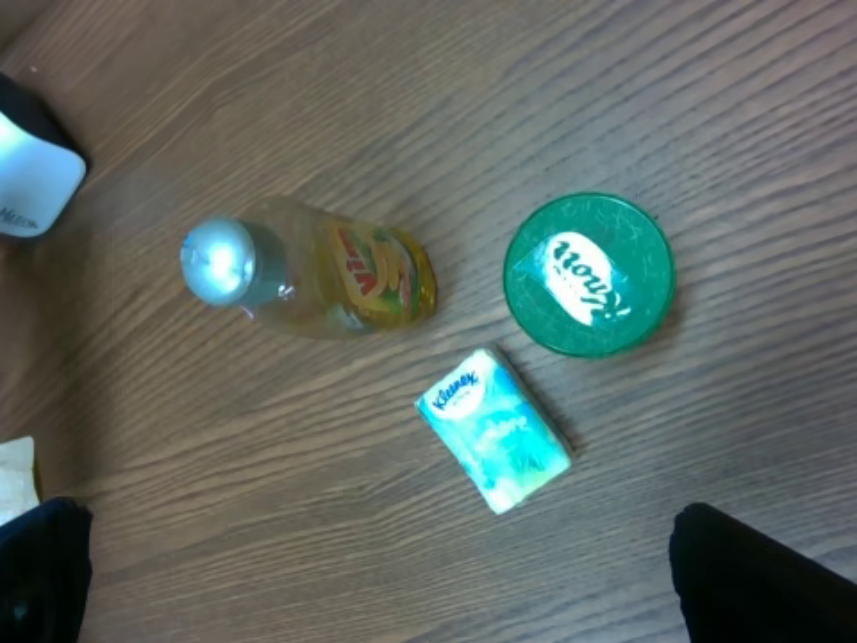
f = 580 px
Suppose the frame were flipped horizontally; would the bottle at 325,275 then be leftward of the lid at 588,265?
No
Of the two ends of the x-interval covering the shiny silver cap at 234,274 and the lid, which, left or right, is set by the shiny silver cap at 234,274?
Left
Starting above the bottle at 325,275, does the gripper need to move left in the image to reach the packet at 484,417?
No
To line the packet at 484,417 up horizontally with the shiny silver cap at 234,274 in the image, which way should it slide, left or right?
Left
